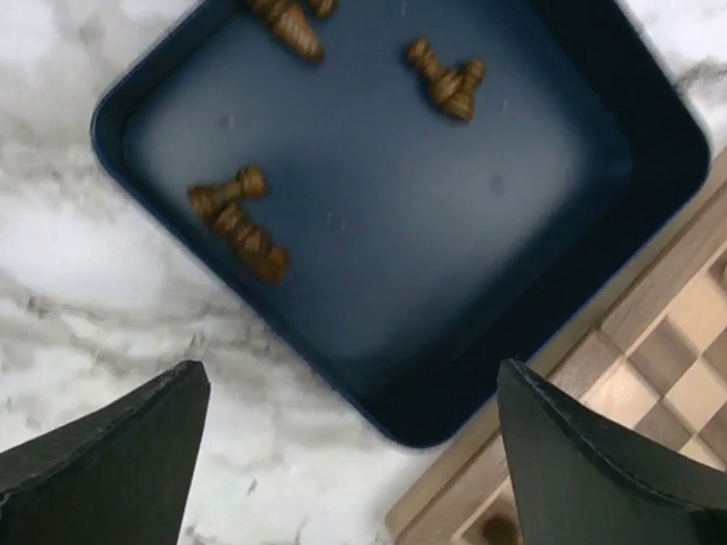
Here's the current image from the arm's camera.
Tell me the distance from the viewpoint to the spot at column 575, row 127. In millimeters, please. 297
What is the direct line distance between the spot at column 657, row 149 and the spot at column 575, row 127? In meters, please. 0.039
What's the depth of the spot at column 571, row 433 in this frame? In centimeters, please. 9.3
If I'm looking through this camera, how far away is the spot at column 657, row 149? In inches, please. 11.1
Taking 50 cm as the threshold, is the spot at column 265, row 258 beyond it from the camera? Nope
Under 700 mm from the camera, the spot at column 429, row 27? Yep
